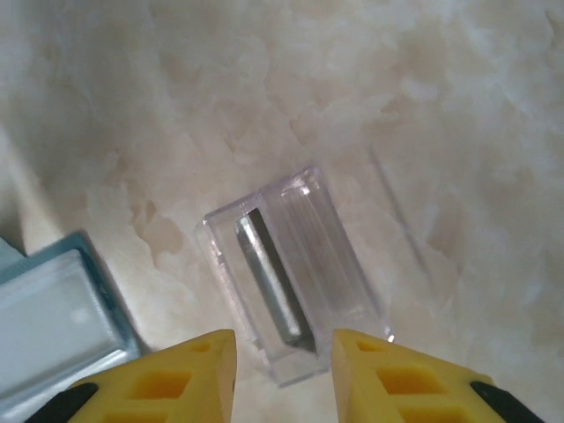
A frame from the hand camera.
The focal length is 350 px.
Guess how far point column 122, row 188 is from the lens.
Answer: It's roughly 23.7 cm from the lens.
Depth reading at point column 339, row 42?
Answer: The depth is 24.1 cm.
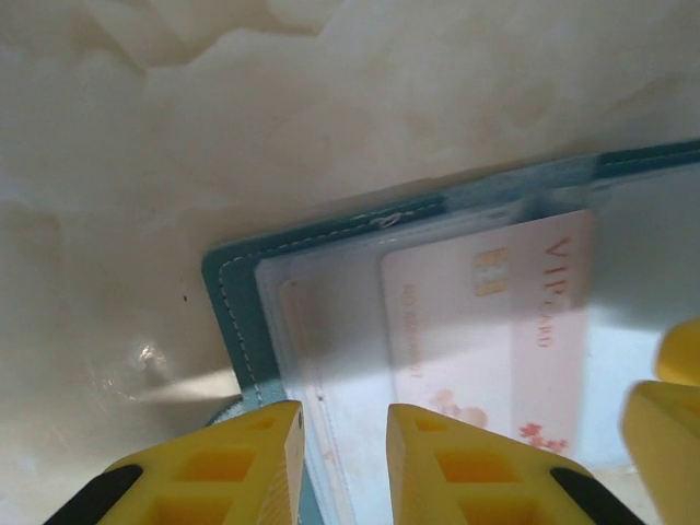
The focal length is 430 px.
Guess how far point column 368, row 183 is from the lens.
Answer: It's roughly 10.0 cm from the lens.
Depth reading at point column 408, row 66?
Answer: The depth is 9.3 cm.
